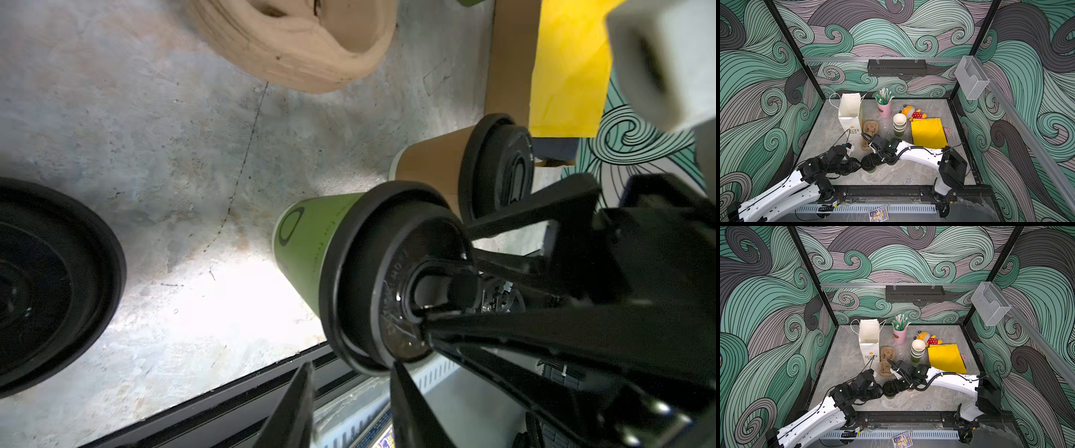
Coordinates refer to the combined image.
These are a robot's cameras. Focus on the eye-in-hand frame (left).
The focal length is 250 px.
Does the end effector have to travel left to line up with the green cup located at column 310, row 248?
yep

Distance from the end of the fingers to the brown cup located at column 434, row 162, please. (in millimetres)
164 mm

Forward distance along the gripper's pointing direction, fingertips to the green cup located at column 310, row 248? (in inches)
1.7 in

